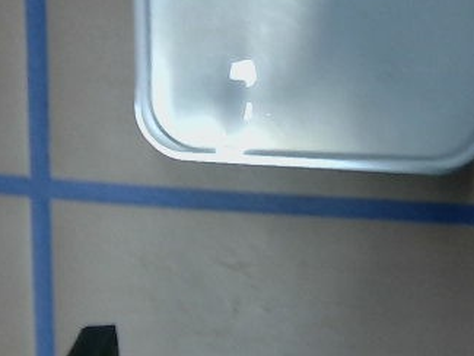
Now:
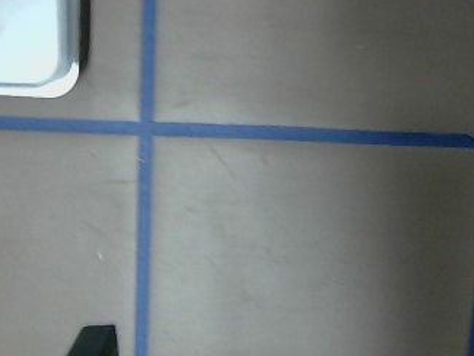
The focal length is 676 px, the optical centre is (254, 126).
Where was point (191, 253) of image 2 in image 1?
out of view
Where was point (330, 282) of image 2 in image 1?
out of view
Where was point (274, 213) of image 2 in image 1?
out of view
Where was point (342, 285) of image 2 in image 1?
out of view
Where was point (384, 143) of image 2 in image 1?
out of view
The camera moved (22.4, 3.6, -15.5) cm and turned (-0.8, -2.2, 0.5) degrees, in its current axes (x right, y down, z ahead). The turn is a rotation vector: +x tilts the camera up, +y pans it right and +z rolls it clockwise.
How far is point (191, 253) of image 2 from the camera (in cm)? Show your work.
Same point in image 1: out of view, so can't triangulate
Depth ≈ 47.9 cm
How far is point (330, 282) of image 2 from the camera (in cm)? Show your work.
Same point in image 1: out of view, so can't triangulate
Depth ≈ 47.7 cm
